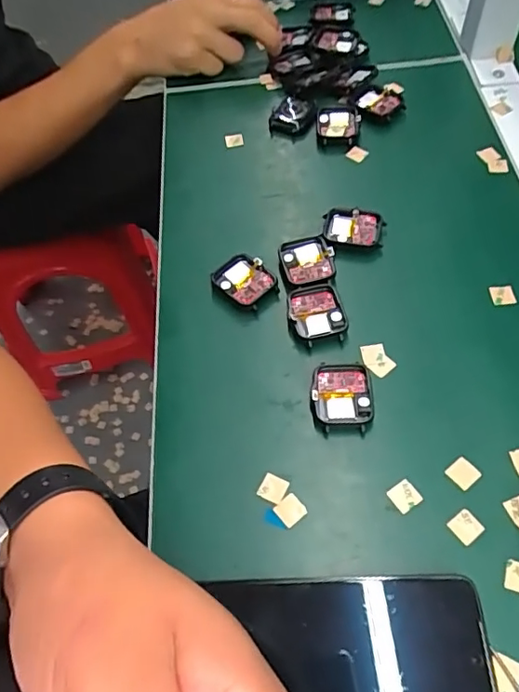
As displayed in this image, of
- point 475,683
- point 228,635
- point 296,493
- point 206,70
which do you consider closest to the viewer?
point 228,635

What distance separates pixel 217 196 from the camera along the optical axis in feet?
1.521

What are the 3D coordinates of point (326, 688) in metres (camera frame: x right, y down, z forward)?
(0.033, 0.166, 0.263)

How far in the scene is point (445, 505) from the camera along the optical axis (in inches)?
12.46

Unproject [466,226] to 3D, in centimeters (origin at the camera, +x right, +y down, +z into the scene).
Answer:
(16.4, -9.5, 43.0)

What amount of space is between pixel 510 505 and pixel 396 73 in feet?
1.397

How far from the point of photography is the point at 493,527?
0.307 m

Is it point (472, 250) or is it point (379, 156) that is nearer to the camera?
point (472, 250)

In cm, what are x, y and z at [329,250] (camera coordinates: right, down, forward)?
(5.3, -7.1, 40.6)

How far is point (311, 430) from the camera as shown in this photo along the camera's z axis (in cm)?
34.9

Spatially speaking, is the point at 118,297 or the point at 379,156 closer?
the point at 379,156

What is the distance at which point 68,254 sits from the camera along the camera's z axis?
2.925ft

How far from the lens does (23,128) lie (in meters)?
0.605

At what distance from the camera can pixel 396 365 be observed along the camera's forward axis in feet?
1.201

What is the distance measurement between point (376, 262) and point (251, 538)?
229 millimetres

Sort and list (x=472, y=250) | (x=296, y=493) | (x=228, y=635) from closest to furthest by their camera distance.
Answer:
1. (x=228, y=635)
2. (x=296, y=493)
3. (x=472, y=250)

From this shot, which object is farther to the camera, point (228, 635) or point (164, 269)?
point (164, 269)

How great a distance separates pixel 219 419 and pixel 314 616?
5.15 inches

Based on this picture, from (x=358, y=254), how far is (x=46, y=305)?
1.055 metres

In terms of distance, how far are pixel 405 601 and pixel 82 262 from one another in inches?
30.75

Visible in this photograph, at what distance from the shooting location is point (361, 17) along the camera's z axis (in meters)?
0.597

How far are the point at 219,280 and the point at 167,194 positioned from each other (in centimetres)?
11.1

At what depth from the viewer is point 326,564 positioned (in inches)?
11.91
